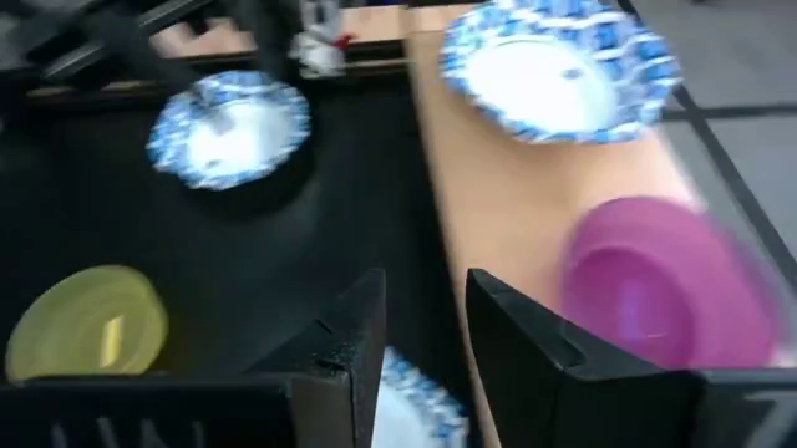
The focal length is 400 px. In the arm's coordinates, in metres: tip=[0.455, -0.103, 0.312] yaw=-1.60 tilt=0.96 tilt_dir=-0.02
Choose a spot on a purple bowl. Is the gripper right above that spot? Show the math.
Purple bowl: at (659, 280)
Where the gripper would land: (406, 438)
Gap right in the picture ≈ 0.153 m
Gap up in the picture ≈ 0.067 m
Picture right, in the arm's axes = (cos(yaw), sin(yaw)) = (cos(-1.60), sin(-1.60)) = (-0.029, -1.000)
Picture up, in the arm's axes = (-sin(yaw), cos(yaw)) = (1.000, -0.029)
Move = gap right · picture right + gap up · picture up = 0.153 · (-0.029, -1.000) + 0.067 · (1.000, -0.029) = (0.063, -0.155) m
New position = tip + move = (0.455, -0.103) + (0.063, -0.155) = (0.518, -0.258) m
Distance to move = √(0.063² + (-0.155)²) = 0.167 m
Lined up (within 0.02 m)? 0.167 ≥ 0.02, so no
